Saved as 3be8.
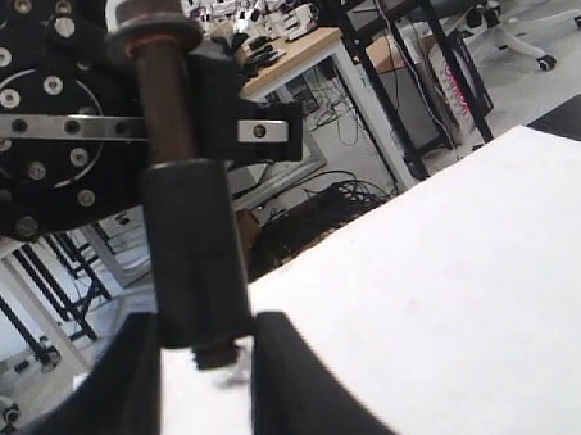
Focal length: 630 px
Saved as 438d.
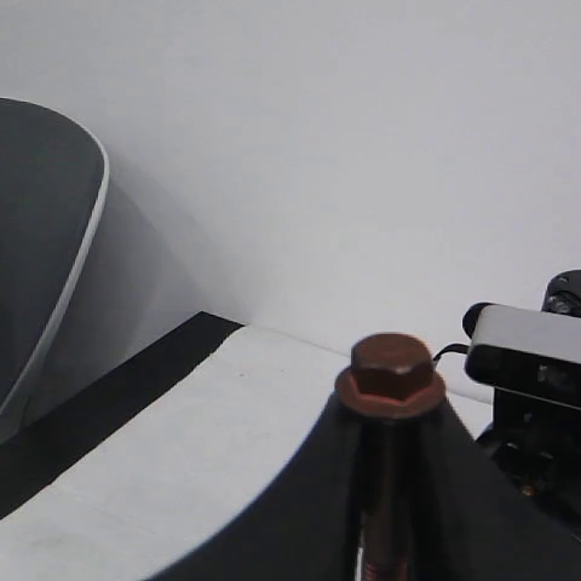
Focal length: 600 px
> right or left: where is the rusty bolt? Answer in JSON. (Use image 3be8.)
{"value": "left"}
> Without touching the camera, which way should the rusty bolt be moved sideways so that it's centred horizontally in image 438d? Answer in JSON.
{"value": "left"}
